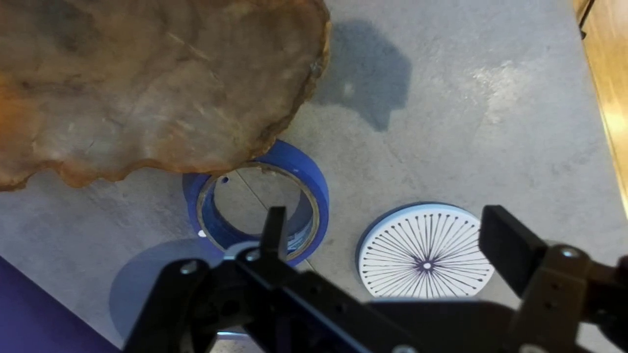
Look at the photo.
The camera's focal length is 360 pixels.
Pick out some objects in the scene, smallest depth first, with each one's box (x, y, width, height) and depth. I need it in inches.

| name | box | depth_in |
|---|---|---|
| brown wooden slab | [0, 0, 330, 190] | 8.4 |
| blue tape roll | [183, 140, 146, 126] | 10.0 |
| white round coaster | [357, 203, 137, 96] | 10.5 |

